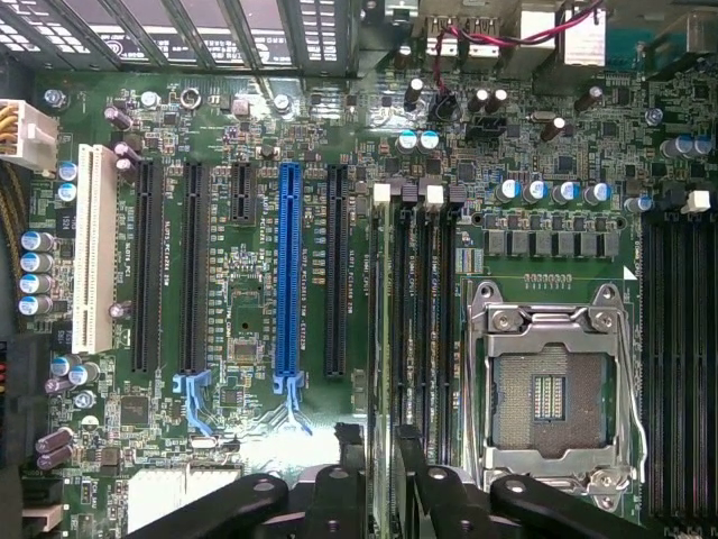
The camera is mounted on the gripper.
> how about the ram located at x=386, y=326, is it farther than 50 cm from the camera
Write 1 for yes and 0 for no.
0
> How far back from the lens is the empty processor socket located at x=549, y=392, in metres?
0.198 m
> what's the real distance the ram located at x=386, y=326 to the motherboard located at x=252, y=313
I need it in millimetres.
60 mm
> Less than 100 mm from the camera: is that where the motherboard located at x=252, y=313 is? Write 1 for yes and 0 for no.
0
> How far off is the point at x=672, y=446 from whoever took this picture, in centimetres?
19.9 cm
